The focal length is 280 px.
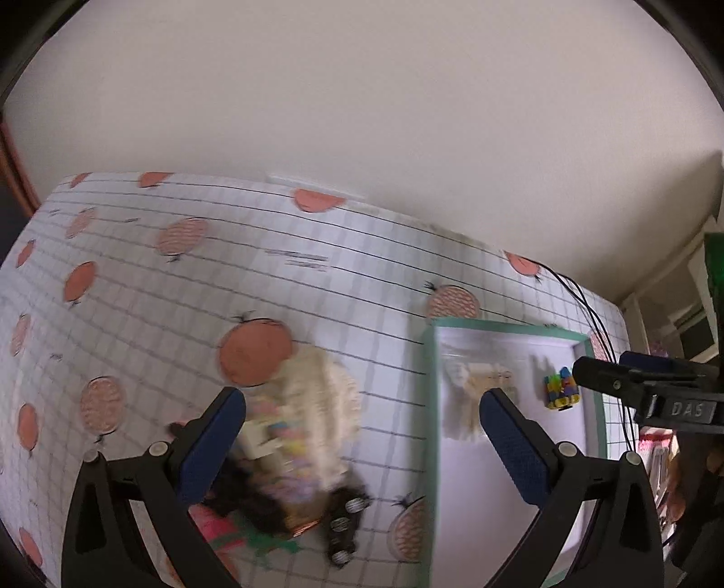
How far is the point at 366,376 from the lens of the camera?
0.24 metres

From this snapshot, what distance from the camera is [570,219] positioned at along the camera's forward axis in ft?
1.09

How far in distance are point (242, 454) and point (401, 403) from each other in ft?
0.45

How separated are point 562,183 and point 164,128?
617mm

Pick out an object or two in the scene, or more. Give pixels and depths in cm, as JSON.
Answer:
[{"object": "small multicoloured block cube", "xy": [561, 391], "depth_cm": 22.9}, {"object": "teal-rimmed white tray", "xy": [512, 329], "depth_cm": 25.7}, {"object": "black toy car", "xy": [346, 520], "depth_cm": 15.3}, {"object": "cream knitted cloth", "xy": [326, 394], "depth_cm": 15.3}]

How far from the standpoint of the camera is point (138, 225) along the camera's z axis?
0.27 meters

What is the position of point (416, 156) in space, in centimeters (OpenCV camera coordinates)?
(7.7, -21.4, 33.2)

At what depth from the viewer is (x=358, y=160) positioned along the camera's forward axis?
0.35 m

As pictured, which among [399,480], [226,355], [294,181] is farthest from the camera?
[294,181]

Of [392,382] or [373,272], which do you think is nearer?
[392,382]

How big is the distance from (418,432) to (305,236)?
23.2cm

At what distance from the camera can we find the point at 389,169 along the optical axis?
0.36 m

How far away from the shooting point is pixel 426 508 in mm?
181

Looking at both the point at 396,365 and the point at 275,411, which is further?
the point at 396,365

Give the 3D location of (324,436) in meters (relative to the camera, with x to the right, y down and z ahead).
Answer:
(-0.020, 0.070, 0.146)

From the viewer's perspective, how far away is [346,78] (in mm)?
244

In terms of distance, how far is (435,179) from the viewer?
1.173ft

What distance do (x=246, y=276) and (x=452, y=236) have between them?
0.817ft
